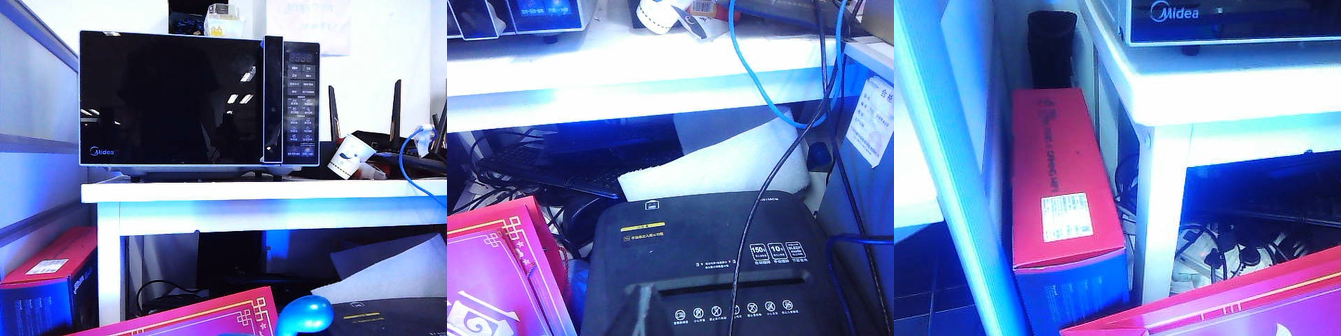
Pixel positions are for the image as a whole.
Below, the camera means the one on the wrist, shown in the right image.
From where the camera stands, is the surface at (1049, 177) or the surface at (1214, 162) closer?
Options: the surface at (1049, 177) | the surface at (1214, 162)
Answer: the surface at (1214, 162)
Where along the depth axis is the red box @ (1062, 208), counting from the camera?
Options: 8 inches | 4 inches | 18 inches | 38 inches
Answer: 18 inches
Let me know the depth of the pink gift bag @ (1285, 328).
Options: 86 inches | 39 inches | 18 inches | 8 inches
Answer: 18 inches
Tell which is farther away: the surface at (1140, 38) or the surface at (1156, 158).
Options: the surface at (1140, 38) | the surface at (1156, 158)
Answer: the surface at (1156, 158)
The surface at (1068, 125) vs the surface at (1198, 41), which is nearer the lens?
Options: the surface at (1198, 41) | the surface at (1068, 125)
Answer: the surface at (1198, 41)
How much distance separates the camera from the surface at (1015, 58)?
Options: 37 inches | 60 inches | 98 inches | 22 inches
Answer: 37 inches
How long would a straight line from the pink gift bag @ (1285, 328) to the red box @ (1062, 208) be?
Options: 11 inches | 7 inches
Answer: 11 inches
